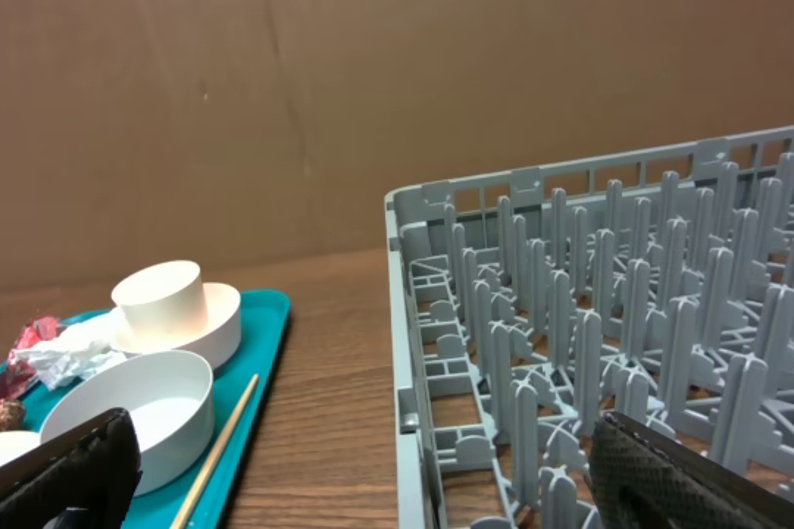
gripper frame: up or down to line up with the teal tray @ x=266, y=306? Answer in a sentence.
It's down.
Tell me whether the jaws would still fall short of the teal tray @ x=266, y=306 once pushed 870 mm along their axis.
no
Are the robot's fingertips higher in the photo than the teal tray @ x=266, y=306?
No.
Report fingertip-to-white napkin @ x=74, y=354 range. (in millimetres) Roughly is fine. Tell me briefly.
About 442 mm from the white napkin.
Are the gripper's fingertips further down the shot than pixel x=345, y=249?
Yes.
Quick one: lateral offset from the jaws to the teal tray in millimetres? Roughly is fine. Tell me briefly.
Looks like 107 mm to the left.
